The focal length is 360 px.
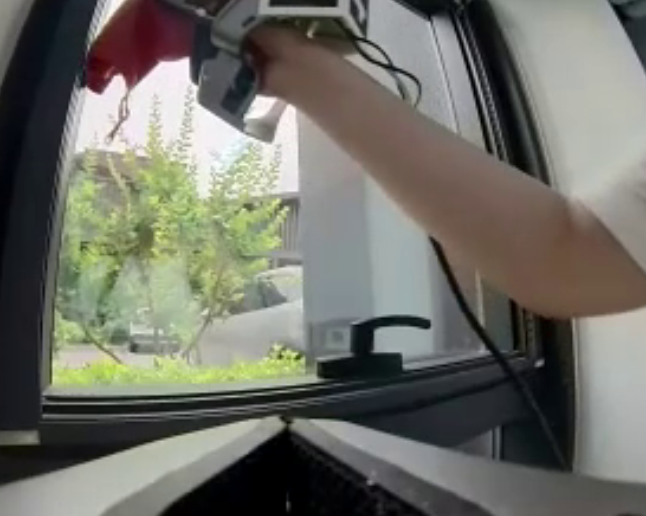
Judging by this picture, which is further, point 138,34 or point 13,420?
point 138,34

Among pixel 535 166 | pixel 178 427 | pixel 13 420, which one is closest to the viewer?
pixel 13 420

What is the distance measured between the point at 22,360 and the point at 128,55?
0.28m

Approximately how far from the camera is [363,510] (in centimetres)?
7.5

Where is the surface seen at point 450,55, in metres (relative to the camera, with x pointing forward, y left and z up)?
(0.690, -0.283, 0.430)

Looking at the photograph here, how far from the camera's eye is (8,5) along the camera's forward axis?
0.14 metres

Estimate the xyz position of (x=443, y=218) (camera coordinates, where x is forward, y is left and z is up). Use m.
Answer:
(0.273, -0.094, 0.030)

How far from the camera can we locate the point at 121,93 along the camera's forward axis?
336mm

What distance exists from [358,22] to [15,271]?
31.1 centimetres

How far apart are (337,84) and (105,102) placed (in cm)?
25.9

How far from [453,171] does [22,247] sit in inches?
12.32

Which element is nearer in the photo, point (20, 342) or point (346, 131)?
point (20, 342)

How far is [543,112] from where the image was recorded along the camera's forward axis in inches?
23.95

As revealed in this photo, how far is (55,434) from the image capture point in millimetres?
183

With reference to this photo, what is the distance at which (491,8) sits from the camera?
66.1 cm

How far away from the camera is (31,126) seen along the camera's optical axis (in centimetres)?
20.0

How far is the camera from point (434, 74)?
0.73 metres

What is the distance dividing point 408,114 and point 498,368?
15.42 inches

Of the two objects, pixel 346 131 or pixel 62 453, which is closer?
pixel 62 453

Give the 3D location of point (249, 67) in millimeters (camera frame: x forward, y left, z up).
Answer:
(262, 57, 155)

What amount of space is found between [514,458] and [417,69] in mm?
810

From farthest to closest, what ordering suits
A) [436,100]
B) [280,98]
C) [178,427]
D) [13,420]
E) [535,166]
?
1. [436,100]
2. [535,166]
3. [280,98]
4. [178,427]
5. [13,420]

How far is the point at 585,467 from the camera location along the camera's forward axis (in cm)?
51.0
